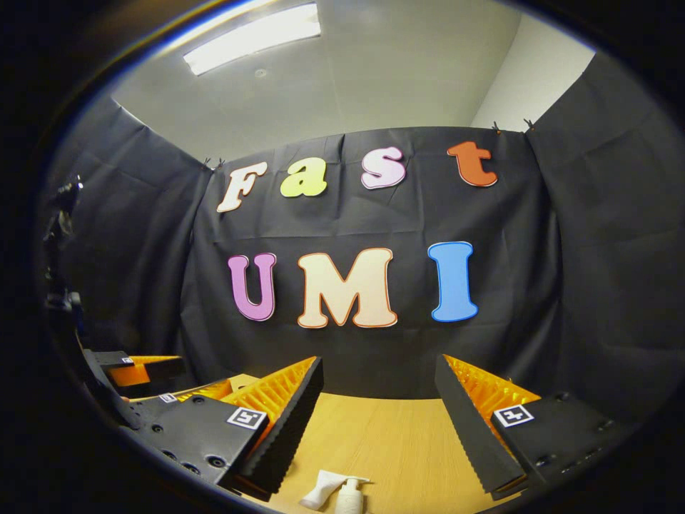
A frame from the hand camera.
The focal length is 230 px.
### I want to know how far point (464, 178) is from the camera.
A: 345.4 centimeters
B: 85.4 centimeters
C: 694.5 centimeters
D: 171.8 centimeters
B

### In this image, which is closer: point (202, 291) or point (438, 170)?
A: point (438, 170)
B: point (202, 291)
A

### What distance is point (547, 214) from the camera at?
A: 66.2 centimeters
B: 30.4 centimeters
A

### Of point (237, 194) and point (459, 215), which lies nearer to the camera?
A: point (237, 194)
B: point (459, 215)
B

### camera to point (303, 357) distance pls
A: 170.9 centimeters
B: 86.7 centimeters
B

